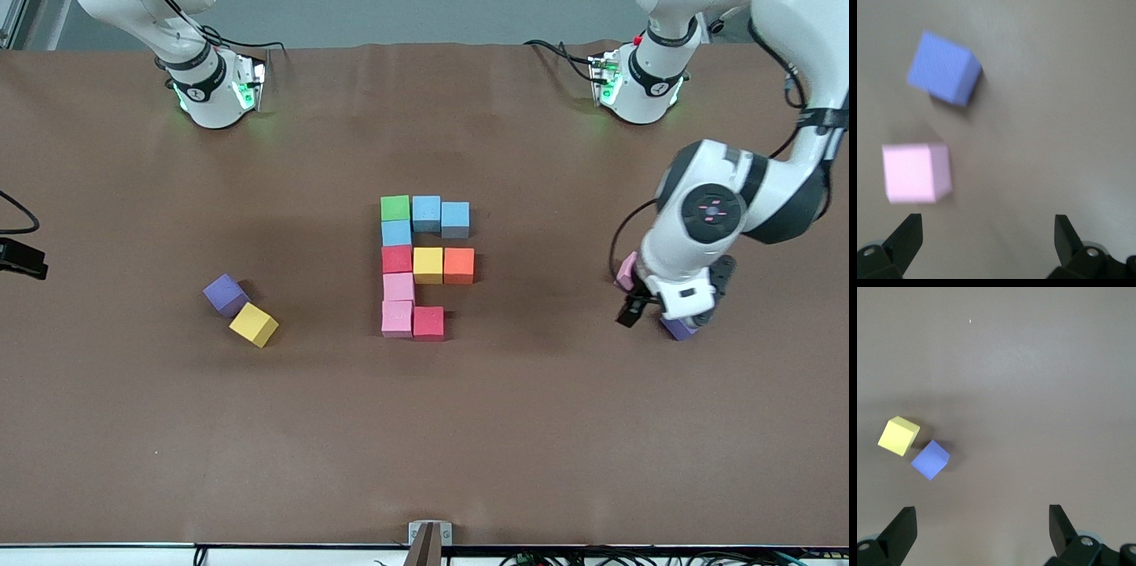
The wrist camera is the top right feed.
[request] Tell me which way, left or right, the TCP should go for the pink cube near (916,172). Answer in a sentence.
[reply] Aligning the TCP with the pink cube near (916,172) requires a shift to the left.
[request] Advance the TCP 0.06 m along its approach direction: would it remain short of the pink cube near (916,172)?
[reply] yes
